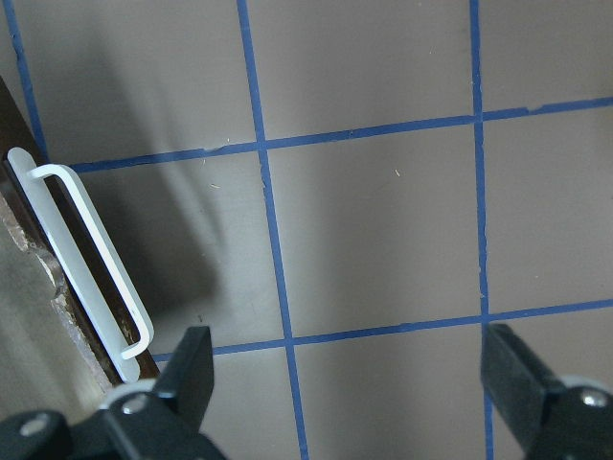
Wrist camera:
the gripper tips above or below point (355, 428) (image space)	Above.
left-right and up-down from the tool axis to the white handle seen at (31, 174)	Left by 230 millimetres, up by 41 millimetres.
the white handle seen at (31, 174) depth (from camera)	337 millimetres.
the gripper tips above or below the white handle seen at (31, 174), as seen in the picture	Below.
